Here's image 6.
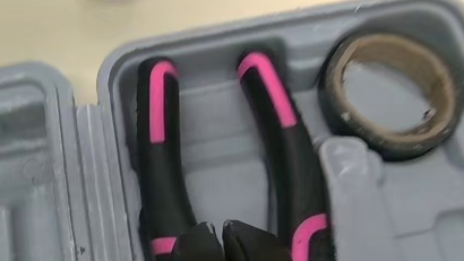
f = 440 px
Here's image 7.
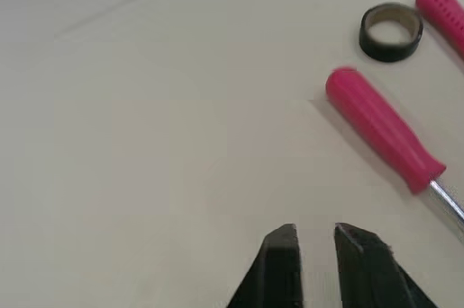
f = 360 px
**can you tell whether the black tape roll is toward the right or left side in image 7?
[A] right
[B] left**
A

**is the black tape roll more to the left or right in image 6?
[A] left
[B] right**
B

